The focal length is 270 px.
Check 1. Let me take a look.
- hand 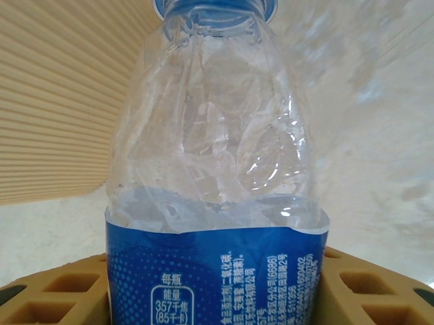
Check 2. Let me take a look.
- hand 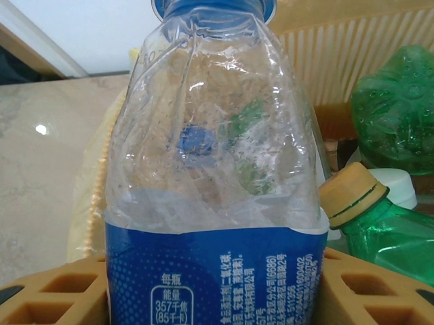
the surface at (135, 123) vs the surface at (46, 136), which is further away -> surface at (46, 136)
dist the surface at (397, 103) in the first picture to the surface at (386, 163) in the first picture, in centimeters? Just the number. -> 4.4
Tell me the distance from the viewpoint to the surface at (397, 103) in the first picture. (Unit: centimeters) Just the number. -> 19.3
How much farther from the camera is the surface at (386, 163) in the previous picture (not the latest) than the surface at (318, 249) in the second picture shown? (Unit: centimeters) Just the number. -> 12.9
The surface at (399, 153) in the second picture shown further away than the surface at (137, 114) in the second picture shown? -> Yes
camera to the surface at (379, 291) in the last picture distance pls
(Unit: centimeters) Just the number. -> 6.6
